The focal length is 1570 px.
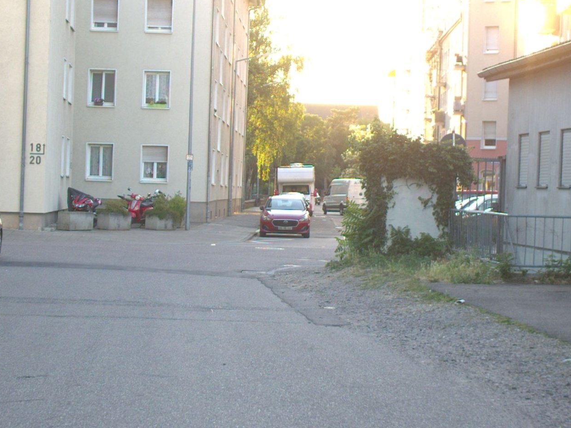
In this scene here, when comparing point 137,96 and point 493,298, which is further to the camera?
point 137,96

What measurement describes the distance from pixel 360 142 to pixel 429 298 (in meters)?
10.2

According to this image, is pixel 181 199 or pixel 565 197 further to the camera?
pixel 181 199

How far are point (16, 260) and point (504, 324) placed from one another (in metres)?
15.5

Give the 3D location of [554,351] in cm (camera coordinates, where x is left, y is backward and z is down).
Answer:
(-257, -1504, 130)

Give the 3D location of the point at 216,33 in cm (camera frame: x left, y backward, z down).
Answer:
(289, -6525, -750)

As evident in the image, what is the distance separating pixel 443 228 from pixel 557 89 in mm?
4075

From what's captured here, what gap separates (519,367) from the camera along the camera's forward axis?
1426 cm

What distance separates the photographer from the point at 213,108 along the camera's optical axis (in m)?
65.3

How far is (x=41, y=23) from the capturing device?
160 feet

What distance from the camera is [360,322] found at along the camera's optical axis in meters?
19.2

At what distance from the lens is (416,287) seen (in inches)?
939

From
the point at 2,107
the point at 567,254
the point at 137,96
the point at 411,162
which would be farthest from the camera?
the point at 137,96

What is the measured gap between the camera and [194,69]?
65.3 m

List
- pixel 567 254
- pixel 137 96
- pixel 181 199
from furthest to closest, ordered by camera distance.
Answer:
pixel 137 96
pixel 181 199
pixel 567 254

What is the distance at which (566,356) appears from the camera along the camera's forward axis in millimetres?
14638

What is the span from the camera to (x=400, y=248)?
31393 millimetres

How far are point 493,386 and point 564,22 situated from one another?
6245 centimetres

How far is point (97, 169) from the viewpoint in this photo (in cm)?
6547

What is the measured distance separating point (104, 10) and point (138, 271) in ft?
121

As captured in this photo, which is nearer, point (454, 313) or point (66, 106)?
point (454, 313)

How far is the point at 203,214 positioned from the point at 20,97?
9106 mm

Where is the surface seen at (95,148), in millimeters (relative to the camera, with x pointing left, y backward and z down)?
(7971, -65442, -2749)
